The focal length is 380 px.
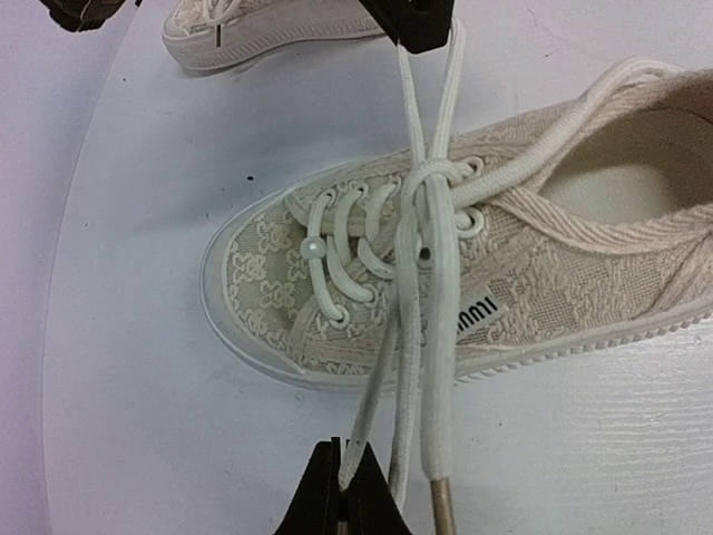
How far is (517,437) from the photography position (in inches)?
5.39

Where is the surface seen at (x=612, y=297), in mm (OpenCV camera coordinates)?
(65, 9, 77)

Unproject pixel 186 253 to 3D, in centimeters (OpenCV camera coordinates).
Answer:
(-11.5, -0.5, 25.6)

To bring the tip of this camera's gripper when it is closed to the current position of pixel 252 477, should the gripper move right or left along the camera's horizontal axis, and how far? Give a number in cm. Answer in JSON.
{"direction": "left", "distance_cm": 5.6}

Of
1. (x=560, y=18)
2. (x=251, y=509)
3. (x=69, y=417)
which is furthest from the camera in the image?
(x=69, y=417)

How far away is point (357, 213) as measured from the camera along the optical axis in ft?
0.42

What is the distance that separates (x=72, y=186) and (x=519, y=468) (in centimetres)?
55.7

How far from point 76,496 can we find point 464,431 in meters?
0.43

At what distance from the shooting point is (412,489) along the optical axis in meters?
0.15

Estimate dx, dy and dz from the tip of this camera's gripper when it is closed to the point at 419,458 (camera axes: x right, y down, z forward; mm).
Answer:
(32, 37, 60)

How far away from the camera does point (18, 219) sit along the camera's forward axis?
0.39 m

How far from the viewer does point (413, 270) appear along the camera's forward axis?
10.0 cm

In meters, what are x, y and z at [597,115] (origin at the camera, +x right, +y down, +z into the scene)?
(0.064, -0.037, 0.077)

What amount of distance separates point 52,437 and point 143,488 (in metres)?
0.23

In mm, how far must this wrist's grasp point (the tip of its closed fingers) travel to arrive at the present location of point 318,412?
93

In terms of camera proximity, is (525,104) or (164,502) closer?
(525,104)

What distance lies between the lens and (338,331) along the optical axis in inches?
5.16

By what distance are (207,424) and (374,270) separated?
0.17m

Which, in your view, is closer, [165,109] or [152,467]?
[152,467]

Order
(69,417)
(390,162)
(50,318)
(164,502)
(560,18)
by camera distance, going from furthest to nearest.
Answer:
(50,318), (69,417), (164,502), (560,18), (390,162)

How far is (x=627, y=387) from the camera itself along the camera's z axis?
119 millimetres

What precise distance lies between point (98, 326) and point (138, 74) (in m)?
0.31

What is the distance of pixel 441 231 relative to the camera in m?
0.09

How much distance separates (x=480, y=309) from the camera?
95mm

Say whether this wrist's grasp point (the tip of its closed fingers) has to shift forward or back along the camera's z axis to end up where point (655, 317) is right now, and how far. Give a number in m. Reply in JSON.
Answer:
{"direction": "back", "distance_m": 0.018}

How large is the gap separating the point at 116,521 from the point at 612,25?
1.745ft

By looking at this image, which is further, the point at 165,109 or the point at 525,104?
the point at 165,109
